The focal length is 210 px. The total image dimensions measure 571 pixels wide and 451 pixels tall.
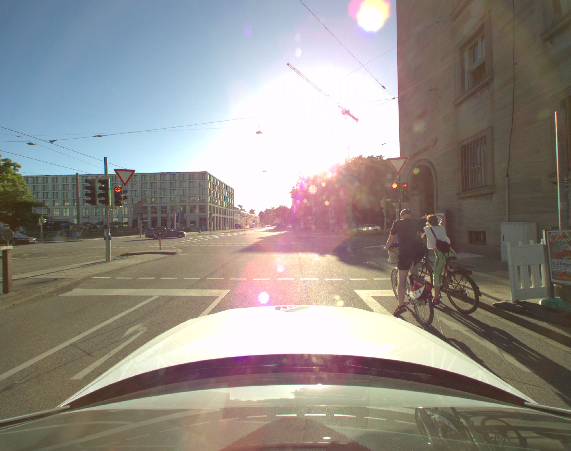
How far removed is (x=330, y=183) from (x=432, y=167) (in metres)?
33.3

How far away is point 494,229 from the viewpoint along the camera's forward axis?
310 inches

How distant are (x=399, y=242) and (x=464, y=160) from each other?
27.6ft

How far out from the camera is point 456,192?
964cm

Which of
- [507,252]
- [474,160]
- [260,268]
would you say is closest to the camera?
[507,252]

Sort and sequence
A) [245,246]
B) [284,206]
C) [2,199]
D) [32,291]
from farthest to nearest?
1. [284,206]
2. [2,199]
3. [245,246]
4. [32,291]

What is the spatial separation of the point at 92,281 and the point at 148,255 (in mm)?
5137

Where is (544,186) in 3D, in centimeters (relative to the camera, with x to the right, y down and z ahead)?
(747, -109, 626)

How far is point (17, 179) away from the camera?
37380 millimetres

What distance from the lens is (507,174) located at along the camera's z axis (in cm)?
731

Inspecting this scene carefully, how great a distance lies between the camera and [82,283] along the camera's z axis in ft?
19.0

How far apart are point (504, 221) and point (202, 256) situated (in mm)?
12415

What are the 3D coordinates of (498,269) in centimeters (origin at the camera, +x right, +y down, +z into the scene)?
(602, 128, 614)

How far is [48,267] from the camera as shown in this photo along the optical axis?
8.62 meters

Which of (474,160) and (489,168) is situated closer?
(489,168)

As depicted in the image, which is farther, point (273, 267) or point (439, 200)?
point (439, 200)

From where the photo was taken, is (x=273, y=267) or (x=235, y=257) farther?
(x=235, y=257)

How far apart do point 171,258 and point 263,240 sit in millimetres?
11953

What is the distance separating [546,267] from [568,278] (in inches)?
10.8

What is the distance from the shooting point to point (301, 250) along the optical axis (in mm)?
13164

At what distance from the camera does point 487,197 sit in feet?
26.5

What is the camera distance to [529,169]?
664cm

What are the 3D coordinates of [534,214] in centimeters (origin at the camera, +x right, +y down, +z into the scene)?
(750, -29, 654)
